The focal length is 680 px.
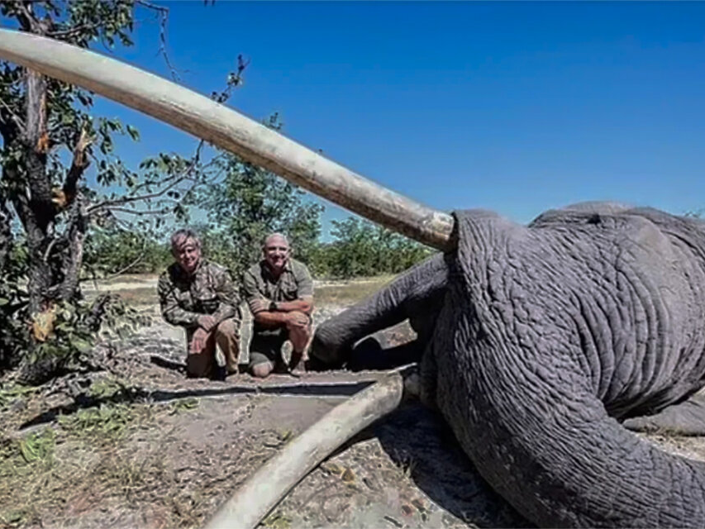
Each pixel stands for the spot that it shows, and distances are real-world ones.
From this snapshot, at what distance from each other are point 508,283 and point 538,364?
31cm

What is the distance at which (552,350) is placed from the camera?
237 cm

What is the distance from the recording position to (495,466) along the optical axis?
2.42 m

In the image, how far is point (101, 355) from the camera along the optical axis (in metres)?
4.41

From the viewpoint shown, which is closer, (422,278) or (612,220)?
(612,220)

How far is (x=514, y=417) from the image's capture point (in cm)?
231

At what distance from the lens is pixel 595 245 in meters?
2.69

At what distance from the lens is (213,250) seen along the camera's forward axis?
1081 cm

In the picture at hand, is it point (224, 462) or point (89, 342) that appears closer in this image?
point (224, 462)

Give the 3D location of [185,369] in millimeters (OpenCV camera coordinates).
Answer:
(-1126, 705, 4581)

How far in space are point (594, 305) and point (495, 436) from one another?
1.99 feet

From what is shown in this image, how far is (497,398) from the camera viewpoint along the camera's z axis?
235 cm

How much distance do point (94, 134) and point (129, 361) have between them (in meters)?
1.51

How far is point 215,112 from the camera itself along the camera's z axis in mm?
2310

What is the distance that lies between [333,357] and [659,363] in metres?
2.15

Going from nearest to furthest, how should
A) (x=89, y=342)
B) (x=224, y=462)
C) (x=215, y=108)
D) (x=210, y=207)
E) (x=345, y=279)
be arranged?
(x=215, y=108), (x=224, y=462), (x=89, y=342), (x=210, y=207), (x=345, y=279)

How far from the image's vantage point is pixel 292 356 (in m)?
4.56

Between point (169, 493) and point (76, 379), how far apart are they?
4.89 ft

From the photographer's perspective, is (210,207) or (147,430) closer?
(147,430)

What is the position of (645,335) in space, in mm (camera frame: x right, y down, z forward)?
(1088, 266, 2554)

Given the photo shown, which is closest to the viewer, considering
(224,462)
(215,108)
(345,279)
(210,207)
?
(215,108)

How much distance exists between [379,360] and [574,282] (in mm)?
2022

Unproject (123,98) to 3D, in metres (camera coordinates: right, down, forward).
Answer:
(-0.77, -0.56, 2.28)
